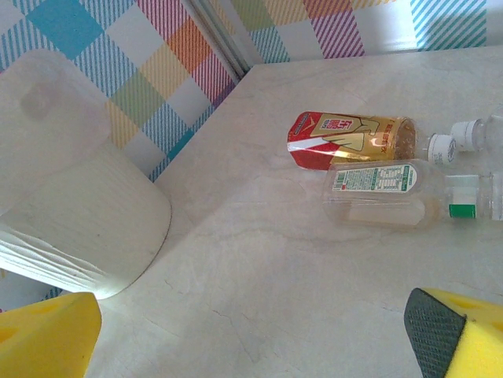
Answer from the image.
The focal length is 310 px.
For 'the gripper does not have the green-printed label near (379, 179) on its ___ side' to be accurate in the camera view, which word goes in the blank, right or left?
left
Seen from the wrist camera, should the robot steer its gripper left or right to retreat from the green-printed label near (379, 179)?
left
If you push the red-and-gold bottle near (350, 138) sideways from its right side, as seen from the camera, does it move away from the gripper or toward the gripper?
toward the gripper
